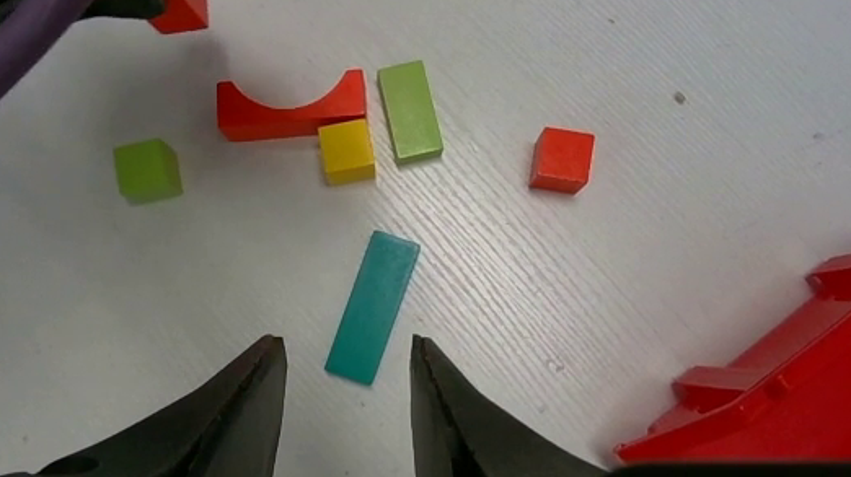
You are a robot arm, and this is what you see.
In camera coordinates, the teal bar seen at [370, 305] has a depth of 32.4 centimeters.
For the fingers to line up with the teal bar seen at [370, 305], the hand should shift 0.4 centimeters right.
